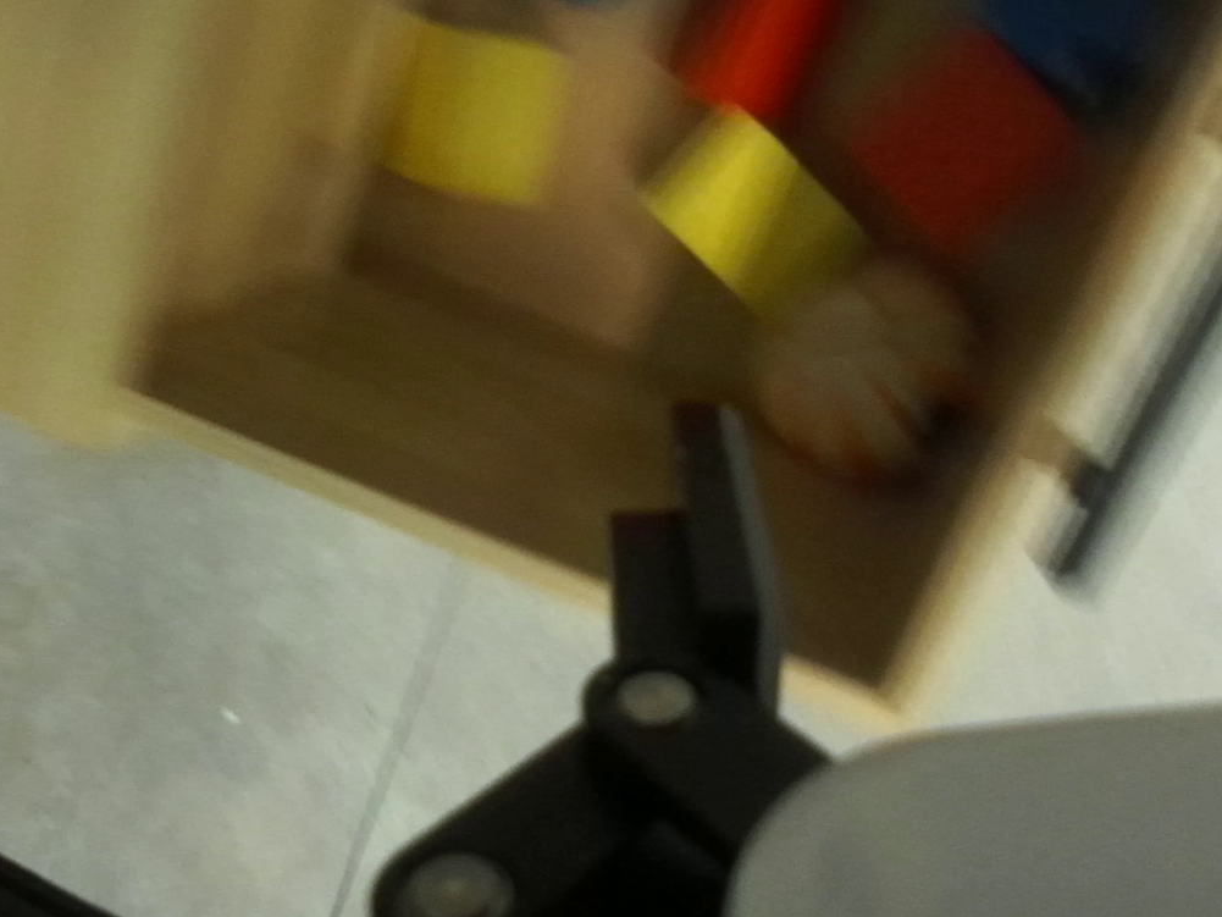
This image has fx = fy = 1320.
Would the test x > width / 2 evaluate to true for the red block at <967, 142>? -> Yes.
Should the camera pan right to bring the red block at <967, 142> to the centre of the shot? -> Yes.
